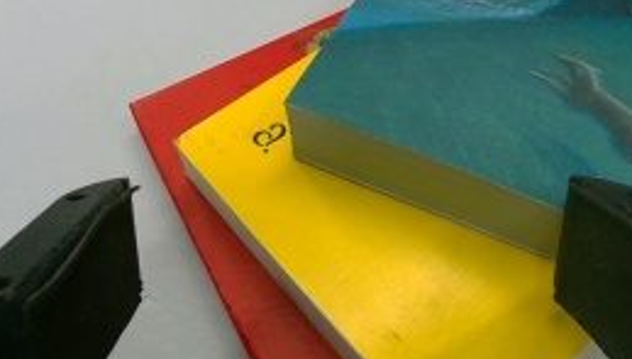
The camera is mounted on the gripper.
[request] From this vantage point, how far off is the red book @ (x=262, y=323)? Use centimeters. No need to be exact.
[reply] About 12 cm
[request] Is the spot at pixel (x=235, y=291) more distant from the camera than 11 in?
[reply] No
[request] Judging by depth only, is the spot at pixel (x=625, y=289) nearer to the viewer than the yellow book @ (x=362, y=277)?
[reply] Yes
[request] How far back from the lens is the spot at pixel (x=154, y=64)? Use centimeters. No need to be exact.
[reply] About 19 cm
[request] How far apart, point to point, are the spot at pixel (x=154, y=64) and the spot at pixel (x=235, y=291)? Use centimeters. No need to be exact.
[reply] About 10 cm
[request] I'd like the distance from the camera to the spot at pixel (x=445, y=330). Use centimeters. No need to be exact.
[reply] About 11 cm
